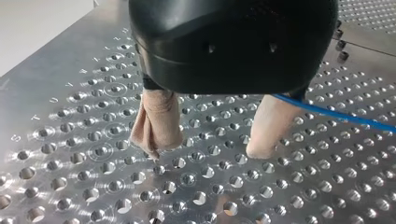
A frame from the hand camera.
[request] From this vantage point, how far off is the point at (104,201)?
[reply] 16.4 cm
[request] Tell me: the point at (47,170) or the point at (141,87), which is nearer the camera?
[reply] the point at (47,170)
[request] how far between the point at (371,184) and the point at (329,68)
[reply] 14.8 cm
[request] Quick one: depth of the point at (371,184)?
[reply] 20.6 cm
